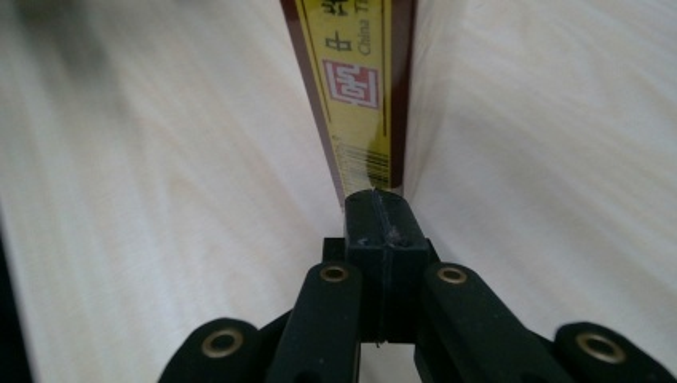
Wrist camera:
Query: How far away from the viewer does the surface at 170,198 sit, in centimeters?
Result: 14.4 cm.
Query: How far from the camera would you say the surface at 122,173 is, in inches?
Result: 6.0 in.
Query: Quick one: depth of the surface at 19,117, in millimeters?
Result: 175 mm.
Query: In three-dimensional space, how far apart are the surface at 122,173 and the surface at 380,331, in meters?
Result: 0.136 m.
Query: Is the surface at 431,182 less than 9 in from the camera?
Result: Yep.
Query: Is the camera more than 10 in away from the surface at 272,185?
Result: Nope.
